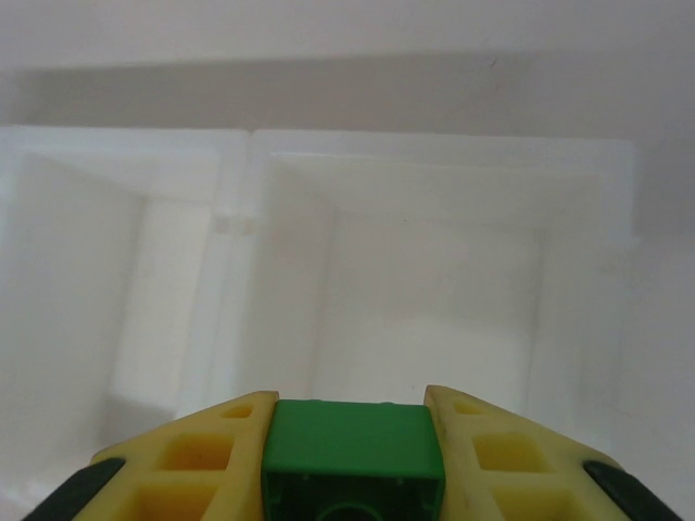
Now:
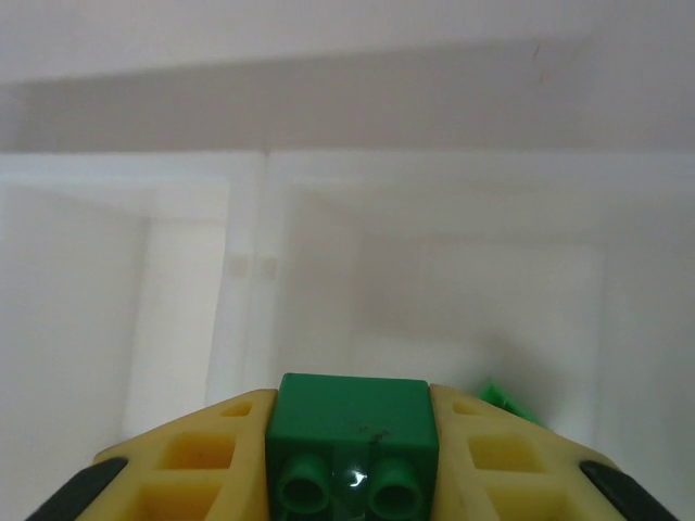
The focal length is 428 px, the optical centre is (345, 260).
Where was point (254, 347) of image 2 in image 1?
[228, 296]
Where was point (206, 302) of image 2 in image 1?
[191, 275]
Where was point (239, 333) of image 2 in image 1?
[216, 284]
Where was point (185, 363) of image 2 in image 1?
[167, 330]
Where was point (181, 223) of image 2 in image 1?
[173, 201]
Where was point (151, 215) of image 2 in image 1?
[146, 192]
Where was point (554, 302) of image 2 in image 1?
[502, 287]
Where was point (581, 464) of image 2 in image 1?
on the gripper
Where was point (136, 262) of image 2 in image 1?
[128, 235]
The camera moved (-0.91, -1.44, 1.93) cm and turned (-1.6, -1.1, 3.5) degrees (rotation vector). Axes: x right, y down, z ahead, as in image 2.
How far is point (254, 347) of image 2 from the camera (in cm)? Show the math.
In image 1: (228, 296)
Lens distortion: small
Corrected for the turn = (228, 296) rotated by (1.6, 1.1, -3.5) degrees = (239, 291)
Parallax in y = 291 - 347 = -56 px
Pixels from centre = 291 - 260 = 31 px
Depth = (focal length * move down - pixels from centre * move ahead) / parallax = (428 * (-1.44) - 31 * 1.93) / (-56) = (-616.32 - 59.83) / (-56) = -676.15 / (-56) = 12.1 cm
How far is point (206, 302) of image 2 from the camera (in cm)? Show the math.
In image 1: (191, 275)
Lens distortion: small
Corrected for the turn = (191, 275) rotated by (1.6, 1.1, -3.5) degrees = (201, 272)
Parallax in y = 272 - 302 = -30 px
Pixels from centre = 272 - 260 = 12 px
Depth = (focal length * move down - pixels from centre * move ahead) / parallax = (428 * (-1.44) - 12 * 1.93) / (-30) = (-616.32 - 23.16) / (-30) = -639.48 / (-30) = 21.3 cm
